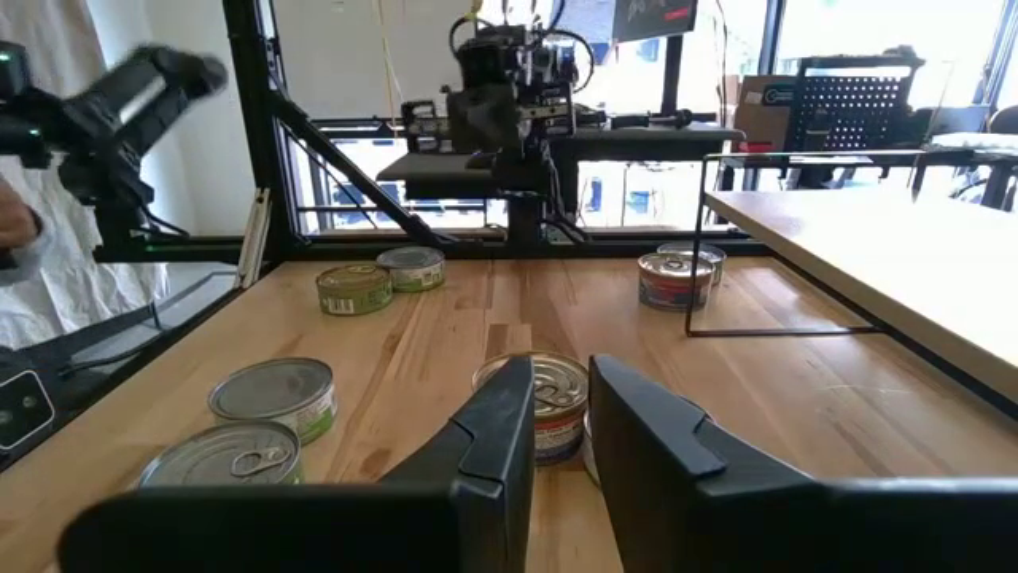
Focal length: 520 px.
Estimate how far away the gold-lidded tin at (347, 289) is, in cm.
57.0
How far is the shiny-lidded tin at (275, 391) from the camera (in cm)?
39.6
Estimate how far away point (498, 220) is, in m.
0.811
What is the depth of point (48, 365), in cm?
39.0
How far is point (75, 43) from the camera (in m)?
1.779
